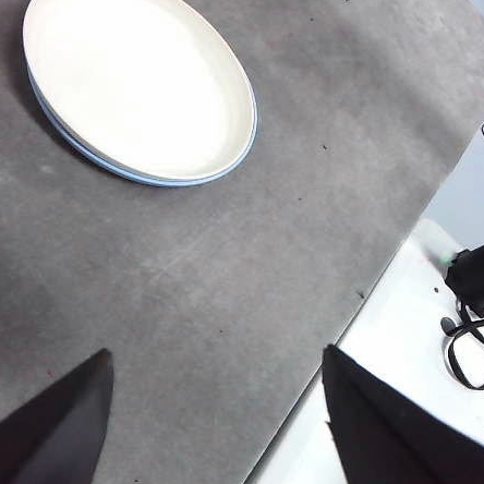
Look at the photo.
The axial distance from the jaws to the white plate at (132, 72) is 362 mm.
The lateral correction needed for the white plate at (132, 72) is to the left.
